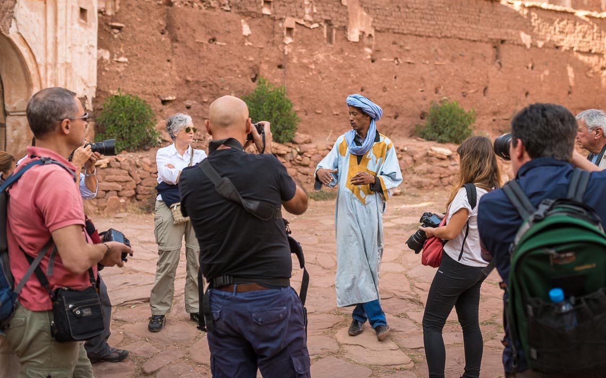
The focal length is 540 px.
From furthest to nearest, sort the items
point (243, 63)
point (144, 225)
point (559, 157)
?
point (243, 63) → point (144, 225) → point (559, 157)

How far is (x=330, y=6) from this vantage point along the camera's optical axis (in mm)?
13555

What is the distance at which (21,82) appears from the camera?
9.55m

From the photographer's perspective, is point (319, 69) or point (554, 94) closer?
point (319, 69)

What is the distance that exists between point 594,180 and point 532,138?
0.28m

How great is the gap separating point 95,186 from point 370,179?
2.10m

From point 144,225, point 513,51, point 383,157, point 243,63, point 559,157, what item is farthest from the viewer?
point 513,51

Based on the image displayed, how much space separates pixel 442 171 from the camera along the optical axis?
13.0m

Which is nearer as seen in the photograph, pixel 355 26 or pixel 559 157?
pixel 559 157

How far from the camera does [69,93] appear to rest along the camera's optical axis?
2461 mm

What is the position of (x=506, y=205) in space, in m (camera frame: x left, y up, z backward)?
(-0.76, -0.06, -2.03)

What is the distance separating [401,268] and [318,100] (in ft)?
25.5

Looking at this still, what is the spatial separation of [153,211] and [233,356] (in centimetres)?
766

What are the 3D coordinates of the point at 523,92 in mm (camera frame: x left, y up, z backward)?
(-6603, 2884, -16203)

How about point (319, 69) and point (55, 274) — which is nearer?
point (55, 274)

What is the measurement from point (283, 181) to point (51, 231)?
988 mm

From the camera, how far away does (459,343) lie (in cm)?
436

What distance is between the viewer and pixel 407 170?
42.8 feet

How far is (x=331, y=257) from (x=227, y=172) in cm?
489

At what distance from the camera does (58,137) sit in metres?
2.44

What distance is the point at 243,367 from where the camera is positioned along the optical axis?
2426 millimetres

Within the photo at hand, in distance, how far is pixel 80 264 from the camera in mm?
2268

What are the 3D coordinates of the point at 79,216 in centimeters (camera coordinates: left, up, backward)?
(94, -12, -229)
